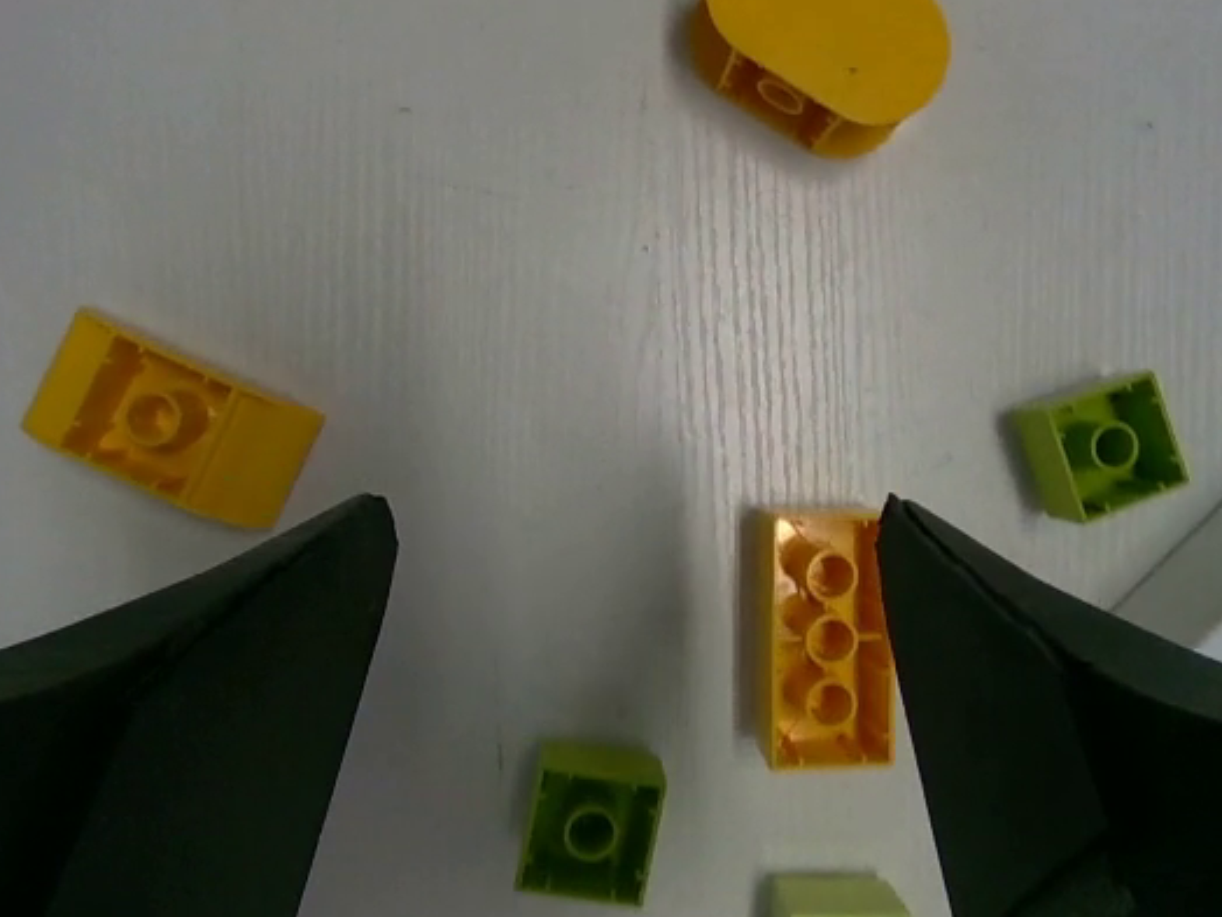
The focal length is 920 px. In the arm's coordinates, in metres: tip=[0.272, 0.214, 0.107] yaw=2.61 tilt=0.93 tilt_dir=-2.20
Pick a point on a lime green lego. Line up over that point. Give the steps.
Lime green lego: at (1099, 442)
Spot straight below the gripper: (601, 493)
Gap right in the image ≈ 0.132 m
Gap up in the image ≈ 0.015 m
Image right, in the arm's axes = (cos(yaw), sin(yaw)) = (cos(2.61), sin(2.61)) = (-0.862, 0.507)
Image up, in the arm's axes = (-sin(yaw), cos(yaw)) = (-0.507, -0.862)
Move = gap right × image right + gap up × image up = 0.132 × (-0.862, 0.507) + 0.015 × (-0.507, -0.862) = (-0.121, 0.054) m
New position = tip + move = (0.272, 0.214) + (-0.121, 0.054) = (0.151, 0.268) m
Length of the move = √((-0.121)² + 0.054²) = 0.133 m
Already lined up (within 0.02 m)? 0.133 ≥ 0.02, so no
